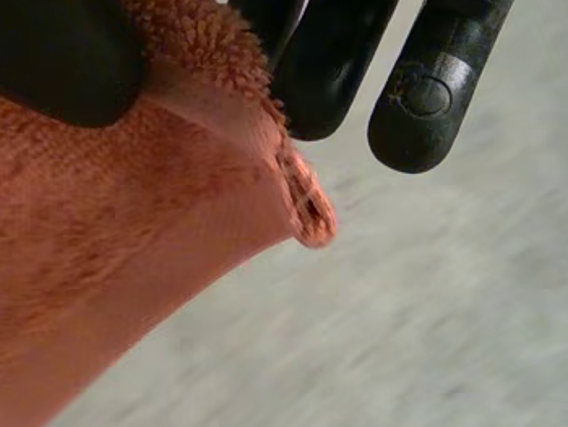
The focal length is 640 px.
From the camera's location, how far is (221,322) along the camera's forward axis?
1.913ft

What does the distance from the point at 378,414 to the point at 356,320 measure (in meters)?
0.09

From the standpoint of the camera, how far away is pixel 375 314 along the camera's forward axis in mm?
622

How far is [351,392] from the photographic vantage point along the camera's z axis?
1.985ft

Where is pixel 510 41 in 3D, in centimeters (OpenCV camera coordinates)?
(24.6, -18.9, 71.3)

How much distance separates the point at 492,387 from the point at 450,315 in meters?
0.08

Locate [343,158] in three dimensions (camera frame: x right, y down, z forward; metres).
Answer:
(0.056, -0.055, 0.632)

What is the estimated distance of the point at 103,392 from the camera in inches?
20.87

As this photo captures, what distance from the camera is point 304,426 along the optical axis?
1.927ft

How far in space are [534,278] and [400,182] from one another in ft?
0.56

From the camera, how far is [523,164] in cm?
69.4

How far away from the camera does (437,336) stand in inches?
25.15

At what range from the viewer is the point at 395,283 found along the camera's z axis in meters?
0.63

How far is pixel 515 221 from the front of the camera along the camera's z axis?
0.68 m

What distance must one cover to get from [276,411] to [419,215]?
0.761ft

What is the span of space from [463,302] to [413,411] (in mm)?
114

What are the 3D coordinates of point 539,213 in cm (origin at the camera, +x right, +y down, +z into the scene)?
(26.1, -0.2, 69.2)
